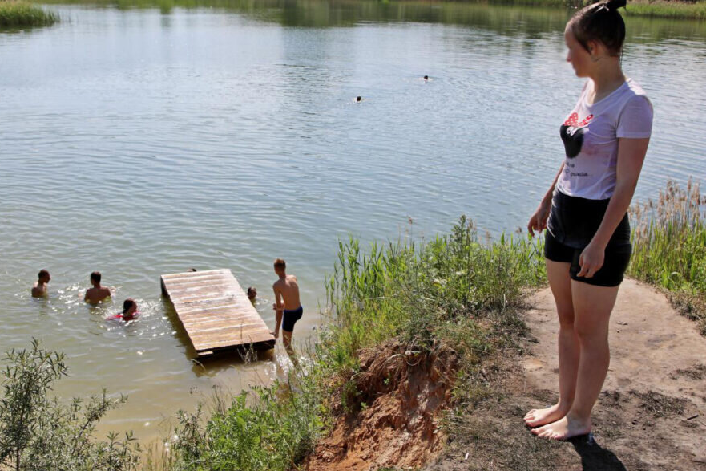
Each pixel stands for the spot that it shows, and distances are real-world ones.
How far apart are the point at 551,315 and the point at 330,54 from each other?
30103 mm

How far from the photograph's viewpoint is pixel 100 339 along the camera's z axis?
8815 millimetres

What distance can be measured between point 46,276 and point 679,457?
8.51 meters

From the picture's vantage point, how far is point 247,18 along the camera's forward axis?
54.0 meters

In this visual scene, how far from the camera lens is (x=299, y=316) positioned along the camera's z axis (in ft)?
28.1

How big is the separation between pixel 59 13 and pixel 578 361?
190 ft

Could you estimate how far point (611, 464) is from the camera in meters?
4.06

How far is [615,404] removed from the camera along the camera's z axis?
4.64 meters

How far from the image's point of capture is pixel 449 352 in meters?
5.26

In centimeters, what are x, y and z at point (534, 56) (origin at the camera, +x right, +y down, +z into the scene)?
(891, -881, 3379)

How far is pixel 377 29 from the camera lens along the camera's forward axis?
46.9 m

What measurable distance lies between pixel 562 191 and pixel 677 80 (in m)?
26.9

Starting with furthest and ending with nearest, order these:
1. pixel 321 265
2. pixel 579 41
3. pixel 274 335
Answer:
pixel 321 265, pixel 274 335, pixel 579 41

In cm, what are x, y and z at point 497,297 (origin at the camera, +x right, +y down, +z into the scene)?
(125, 54, 599)

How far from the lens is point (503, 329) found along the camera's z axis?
553 centimetres

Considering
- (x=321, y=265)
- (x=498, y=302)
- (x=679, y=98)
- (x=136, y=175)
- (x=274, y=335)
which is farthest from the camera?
(x=679, y=98)

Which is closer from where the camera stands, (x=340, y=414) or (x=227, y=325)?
(x=340, y=414)

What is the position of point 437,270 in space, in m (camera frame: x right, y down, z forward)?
(0.79, 0.33, 6.38)

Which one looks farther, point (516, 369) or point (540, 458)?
point (516, 369)

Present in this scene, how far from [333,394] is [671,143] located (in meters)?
15.6

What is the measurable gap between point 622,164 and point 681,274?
4690 mm

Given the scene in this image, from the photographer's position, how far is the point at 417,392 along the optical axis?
5.25 meters

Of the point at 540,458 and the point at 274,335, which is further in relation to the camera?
the point at 274,335
